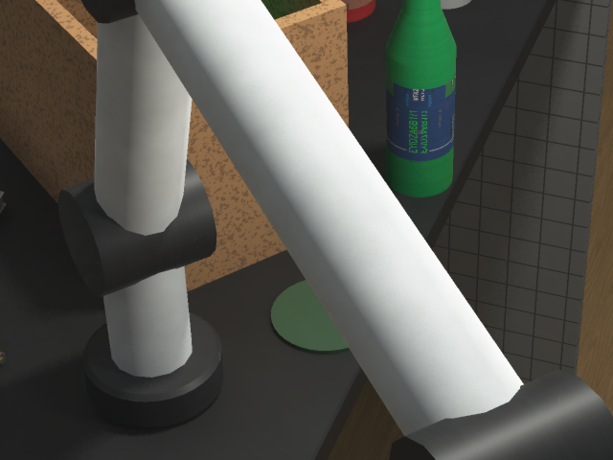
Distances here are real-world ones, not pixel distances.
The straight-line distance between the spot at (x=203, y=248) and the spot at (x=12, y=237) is 0.3m.
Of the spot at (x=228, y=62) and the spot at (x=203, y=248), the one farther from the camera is the spot at (x=203, y=248).
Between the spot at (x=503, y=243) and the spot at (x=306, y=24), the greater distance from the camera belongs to the spot at (x=503, y=243).
